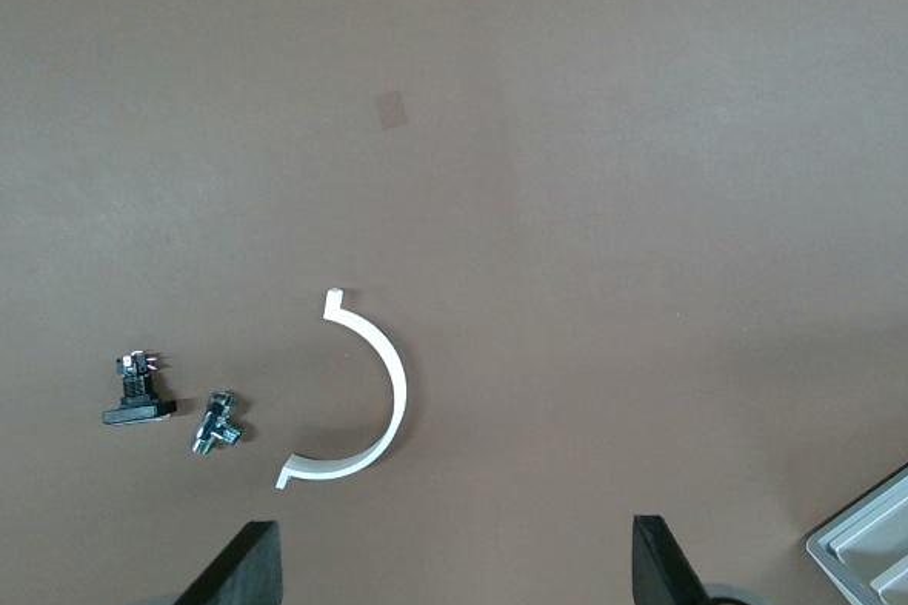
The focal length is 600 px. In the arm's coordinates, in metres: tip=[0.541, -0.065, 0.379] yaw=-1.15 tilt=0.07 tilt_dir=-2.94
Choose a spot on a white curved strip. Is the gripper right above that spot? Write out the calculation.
White curved strip: at (399, 390)
Where the gripper would land: (492, 307)
Error right in the picture: about -0.086 m
Error up in the picture: about -0.073 m
Picture right, in the arm's axes = (cos(yaw), sin(yaw)) = (cos(-1.15), sin(-1.15)) = (0.408, -0.913)
Picture up, in the arm's axes = (-sin(yaw), cos(yaw)) = (0.913, 0.408)
Move = error right * picture right + error up * picture up = -0.086 * (0.408, -0.913) + (-0.073) * (0.913, 0.408) = (-0.102, 0.049) m
Target = tip + move = (0.541, -0.065) + (-0.102, 0.049) = (0.439, -0.016) m
Length of the move = sqrt((-0.102)^2 + 0.049^2) = 0.113 m
Lined up (within 0.02 m)? 0.113 >= 0.02, so no
